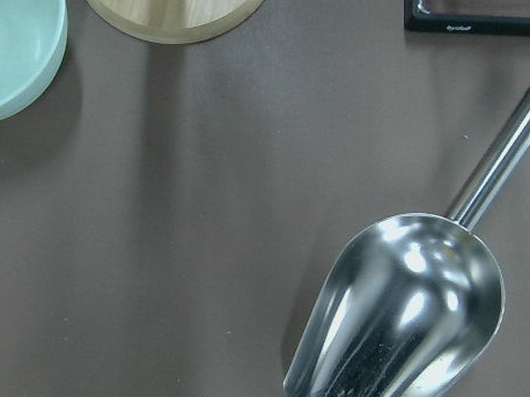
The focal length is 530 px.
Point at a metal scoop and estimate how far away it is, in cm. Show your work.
Pixel: (410, 304)
Opposite edges: (392, 217), (499, 324)
Size in the image = sqrt((499 - 392)^2 + (324 - 217)^2) = 151 px
True size: about 8.3 cm
Distance from the camera = focal length * true size / size in the image = 530 * 8.3 / 151 = 29.1 cm
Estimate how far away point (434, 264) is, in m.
0.315
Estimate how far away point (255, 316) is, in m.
0.343
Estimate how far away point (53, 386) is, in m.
0.341
